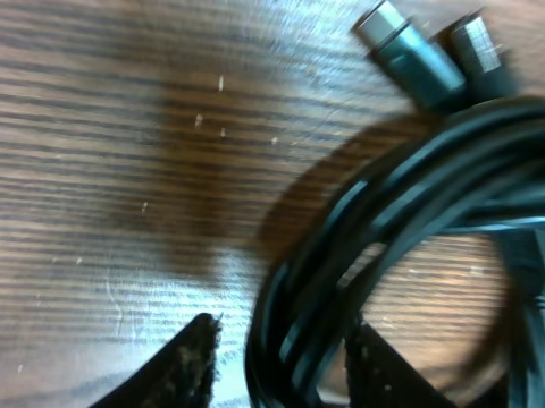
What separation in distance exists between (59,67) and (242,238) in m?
0.062

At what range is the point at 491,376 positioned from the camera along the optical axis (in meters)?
0.134

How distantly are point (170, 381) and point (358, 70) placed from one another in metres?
0.083

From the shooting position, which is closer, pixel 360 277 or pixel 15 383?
pixel 360 277

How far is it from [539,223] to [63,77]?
11.5 cm

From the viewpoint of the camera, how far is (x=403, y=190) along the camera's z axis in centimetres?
8.2

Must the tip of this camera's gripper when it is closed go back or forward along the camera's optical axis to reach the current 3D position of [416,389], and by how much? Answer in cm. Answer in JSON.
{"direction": "back", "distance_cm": 3.7}

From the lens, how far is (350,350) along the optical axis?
8.9cm

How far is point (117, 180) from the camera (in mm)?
98

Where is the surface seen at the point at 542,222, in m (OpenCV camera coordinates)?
(0.059, 0.004, 0.078)

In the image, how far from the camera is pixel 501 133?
7.9 centimetres

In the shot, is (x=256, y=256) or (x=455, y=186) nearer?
(x=455, y=186)

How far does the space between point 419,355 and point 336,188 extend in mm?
70

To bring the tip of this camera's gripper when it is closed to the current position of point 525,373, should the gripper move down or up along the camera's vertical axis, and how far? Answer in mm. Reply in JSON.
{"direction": "down", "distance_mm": 23}

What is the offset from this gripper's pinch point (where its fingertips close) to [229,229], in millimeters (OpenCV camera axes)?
(-15, -27, 10)

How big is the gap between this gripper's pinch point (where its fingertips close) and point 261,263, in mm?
23

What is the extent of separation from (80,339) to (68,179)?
0.163 ft

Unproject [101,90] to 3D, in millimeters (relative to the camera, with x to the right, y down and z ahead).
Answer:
(-42, -28, 91)

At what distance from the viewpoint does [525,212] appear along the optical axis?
7.9 centimetres

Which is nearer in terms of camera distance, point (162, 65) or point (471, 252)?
point (162, 65)

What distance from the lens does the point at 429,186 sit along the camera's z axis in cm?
8.0

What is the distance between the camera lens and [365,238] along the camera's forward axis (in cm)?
8.6

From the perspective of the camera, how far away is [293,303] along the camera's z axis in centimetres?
9.7

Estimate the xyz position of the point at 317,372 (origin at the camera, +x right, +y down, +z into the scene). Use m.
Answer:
(0.012, 0.044, 0.096)

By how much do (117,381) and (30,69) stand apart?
9.3cm
